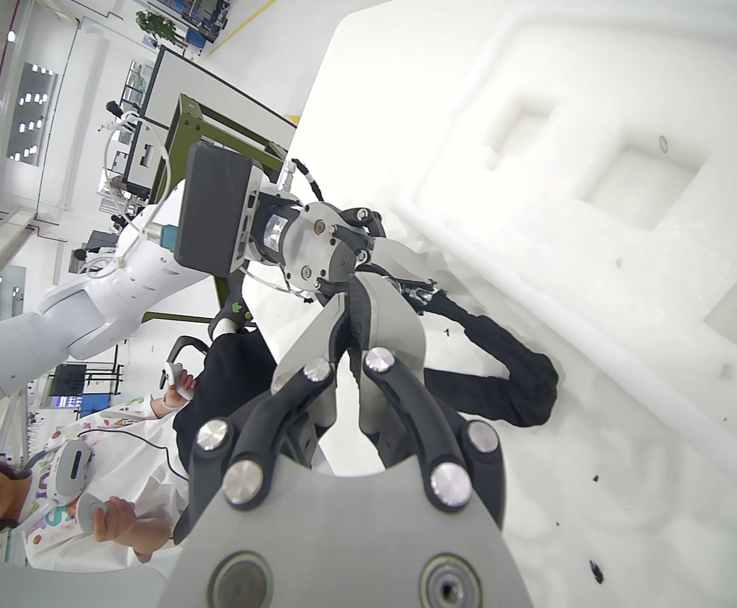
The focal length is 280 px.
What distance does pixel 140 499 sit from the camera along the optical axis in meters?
0.638

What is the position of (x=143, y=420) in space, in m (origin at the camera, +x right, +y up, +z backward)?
(-0.663, -0.391, -0.812)

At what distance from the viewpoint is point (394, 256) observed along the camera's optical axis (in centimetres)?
18.9

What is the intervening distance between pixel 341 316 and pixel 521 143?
216 millimetres

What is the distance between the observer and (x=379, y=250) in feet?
0.632

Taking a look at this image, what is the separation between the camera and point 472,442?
67 mm

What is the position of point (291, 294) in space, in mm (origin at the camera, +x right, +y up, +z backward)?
(-120, -2, -485)

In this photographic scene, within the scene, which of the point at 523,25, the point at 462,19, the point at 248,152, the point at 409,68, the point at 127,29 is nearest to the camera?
the point at 523,25

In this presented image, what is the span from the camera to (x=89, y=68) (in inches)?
157.31

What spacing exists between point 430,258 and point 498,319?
0.092m

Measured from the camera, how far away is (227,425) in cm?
7.3

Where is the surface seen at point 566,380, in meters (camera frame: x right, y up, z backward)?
(0.152, -0.064, -0.191)

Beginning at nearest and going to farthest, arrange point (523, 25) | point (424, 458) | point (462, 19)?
point (424, 458) < point (523, 25) < point (462, 19)

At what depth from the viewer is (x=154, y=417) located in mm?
838

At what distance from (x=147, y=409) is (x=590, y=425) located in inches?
44.36

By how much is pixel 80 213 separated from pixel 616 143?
6.699 metres

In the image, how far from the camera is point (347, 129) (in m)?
0.414

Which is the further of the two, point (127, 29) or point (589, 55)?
point (127, 29)

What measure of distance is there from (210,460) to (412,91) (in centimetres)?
39.5

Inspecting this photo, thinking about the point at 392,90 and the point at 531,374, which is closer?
the point at 531,374

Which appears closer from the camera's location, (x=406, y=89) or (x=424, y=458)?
(x=424, y=458)

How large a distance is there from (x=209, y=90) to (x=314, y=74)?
0.748 meters

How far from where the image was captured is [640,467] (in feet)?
0.508
